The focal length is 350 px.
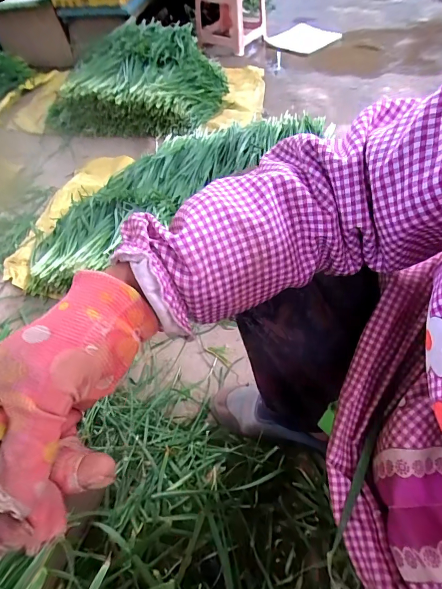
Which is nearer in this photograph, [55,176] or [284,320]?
[284,320]

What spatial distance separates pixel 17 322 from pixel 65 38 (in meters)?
1.423

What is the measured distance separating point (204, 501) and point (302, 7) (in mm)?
2419

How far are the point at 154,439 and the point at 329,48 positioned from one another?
1990 millimetres

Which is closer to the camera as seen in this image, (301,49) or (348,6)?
(301,49)

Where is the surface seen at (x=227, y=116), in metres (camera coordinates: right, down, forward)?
(0.024, -0.632, 1.256)

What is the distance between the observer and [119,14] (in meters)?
1.377

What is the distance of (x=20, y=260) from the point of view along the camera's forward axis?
894 millimetres

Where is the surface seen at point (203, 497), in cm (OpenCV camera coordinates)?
(-2.5, 28.6, 50.0)

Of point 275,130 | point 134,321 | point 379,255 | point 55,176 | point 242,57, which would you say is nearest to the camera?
point 134,321

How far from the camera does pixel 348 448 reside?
11.95 inches

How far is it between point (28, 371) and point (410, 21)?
8.007 ft

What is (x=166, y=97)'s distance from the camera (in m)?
1.113

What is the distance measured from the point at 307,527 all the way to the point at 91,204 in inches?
30.59

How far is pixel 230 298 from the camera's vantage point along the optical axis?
0.864 ft

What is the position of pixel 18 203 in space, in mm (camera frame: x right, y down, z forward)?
(-589, -266, 1031)

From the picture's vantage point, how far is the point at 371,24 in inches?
72.10

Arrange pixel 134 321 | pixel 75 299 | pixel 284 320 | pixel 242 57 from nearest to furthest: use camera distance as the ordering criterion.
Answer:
pixel 75 299 → pixel 134 321 → pixel 284 320 → pixel 242 57

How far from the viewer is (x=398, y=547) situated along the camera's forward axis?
0.241 meters

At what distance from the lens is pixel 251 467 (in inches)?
22.07

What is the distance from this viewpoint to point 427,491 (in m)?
0.249

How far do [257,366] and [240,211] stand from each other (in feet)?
1.008

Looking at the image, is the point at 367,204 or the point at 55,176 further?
the point at 55,176
